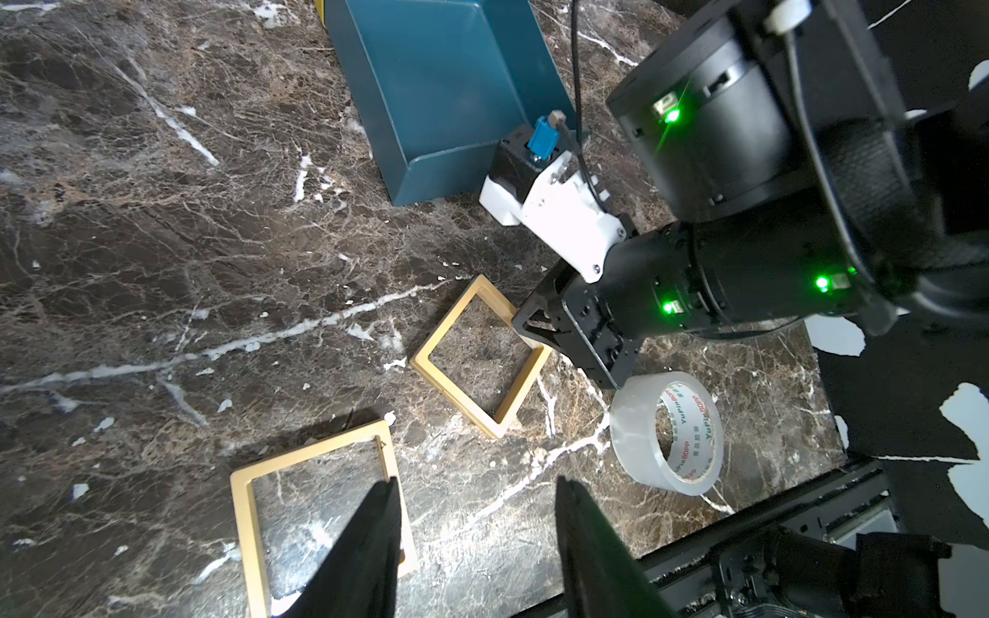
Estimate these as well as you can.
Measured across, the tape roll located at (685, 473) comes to 105 mm.
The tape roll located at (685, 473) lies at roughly 318 mm from the camera.
